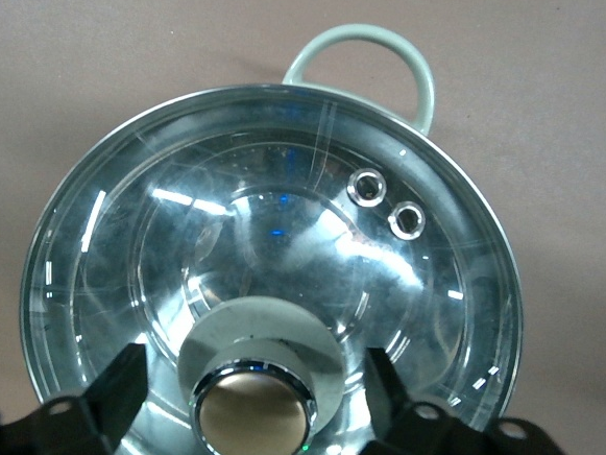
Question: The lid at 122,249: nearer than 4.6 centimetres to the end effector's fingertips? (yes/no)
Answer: no

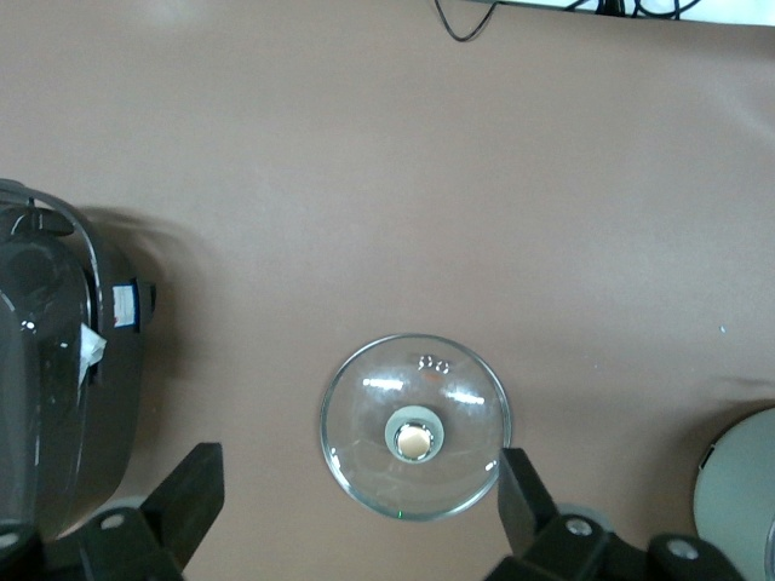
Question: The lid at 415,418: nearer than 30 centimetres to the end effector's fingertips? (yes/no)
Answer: no

